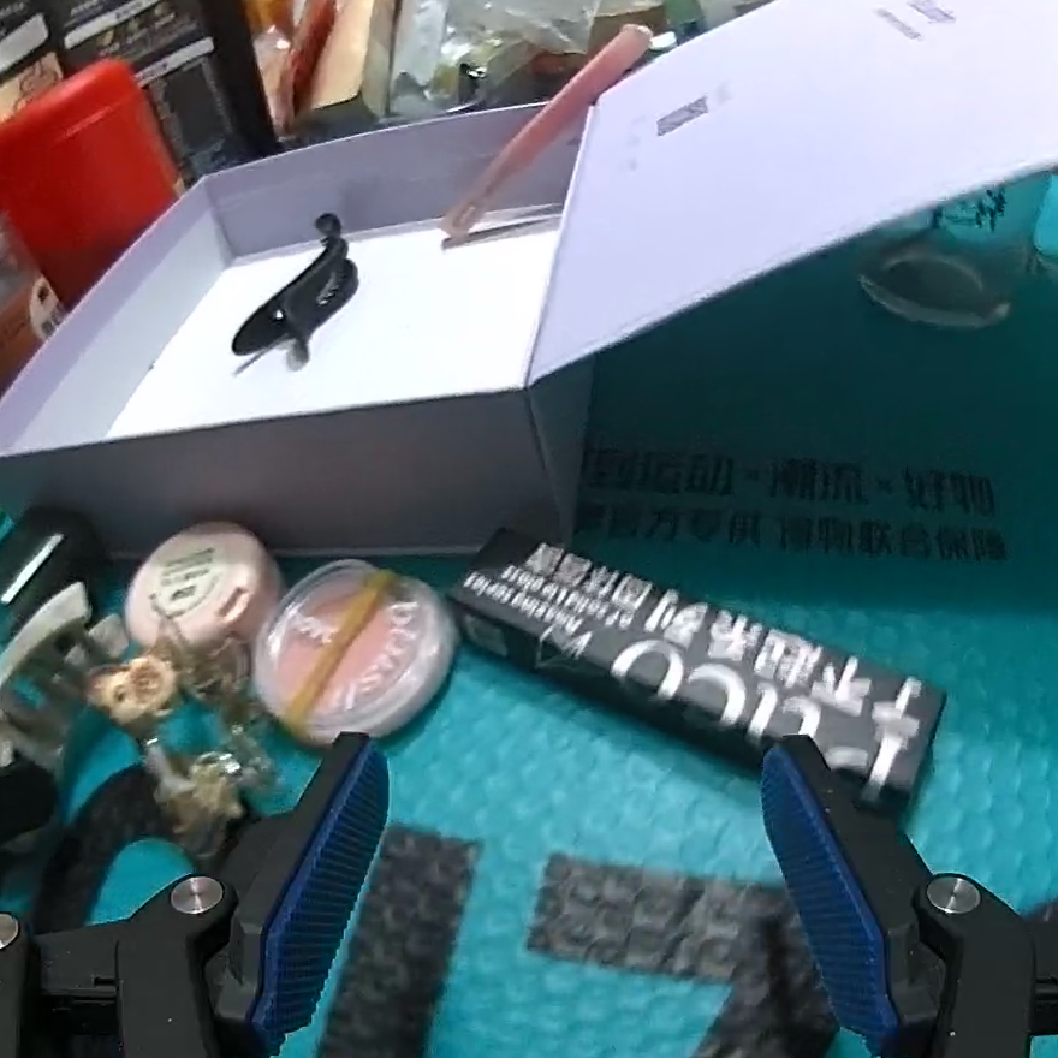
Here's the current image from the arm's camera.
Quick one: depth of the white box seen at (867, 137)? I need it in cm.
13.8
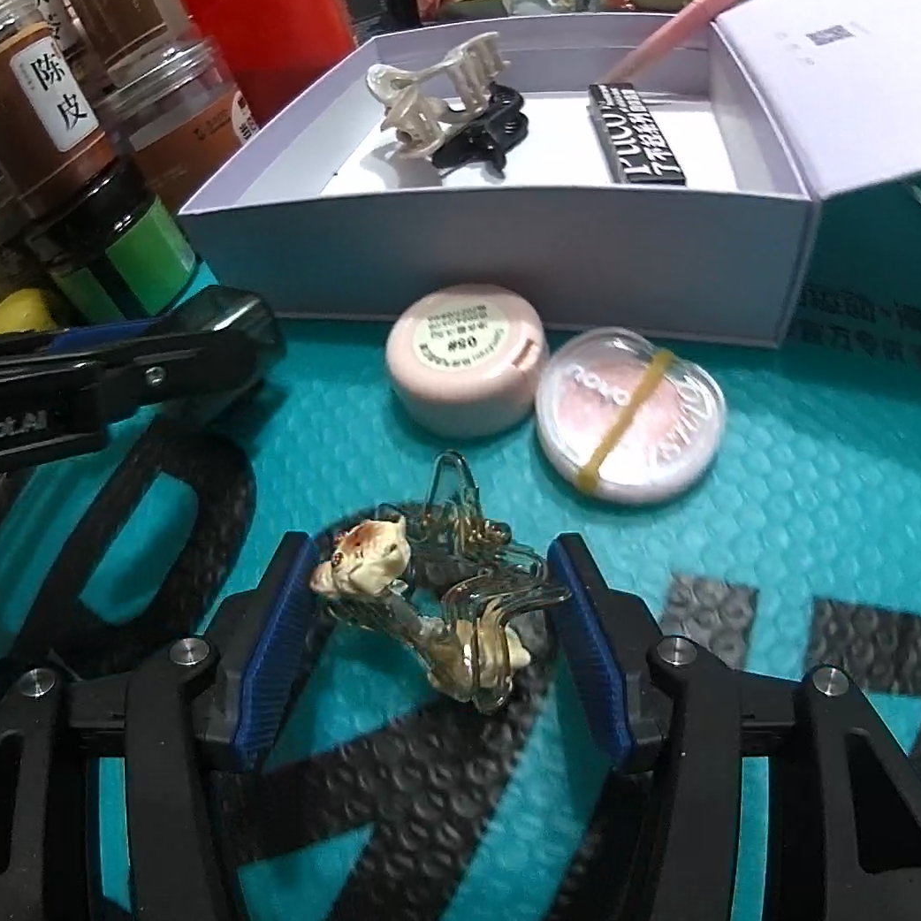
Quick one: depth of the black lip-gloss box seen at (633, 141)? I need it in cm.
21.3
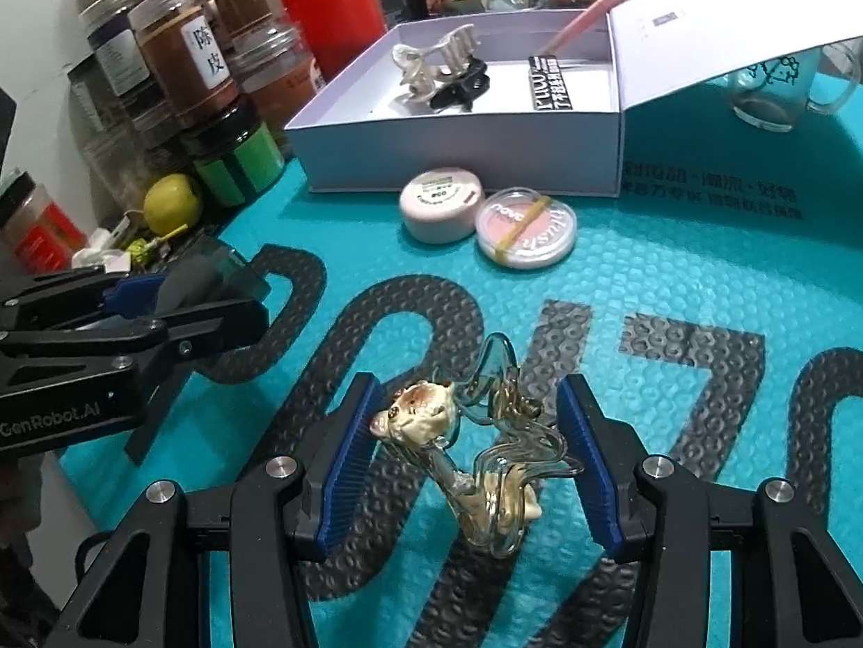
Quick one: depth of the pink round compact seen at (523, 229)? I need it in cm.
22.3
